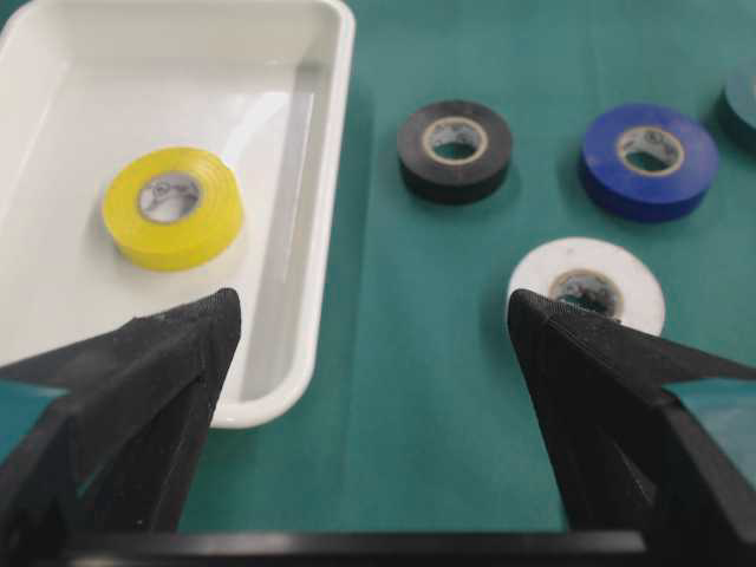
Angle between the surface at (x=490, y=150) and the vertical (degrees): 89
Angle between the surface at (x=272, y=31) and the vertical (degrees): 11
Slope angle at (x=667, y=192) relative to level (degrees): 1
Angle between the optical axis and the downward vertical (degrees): 32
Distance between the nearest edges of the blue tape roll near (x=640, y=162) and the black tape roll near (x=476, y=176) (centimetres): 3.9
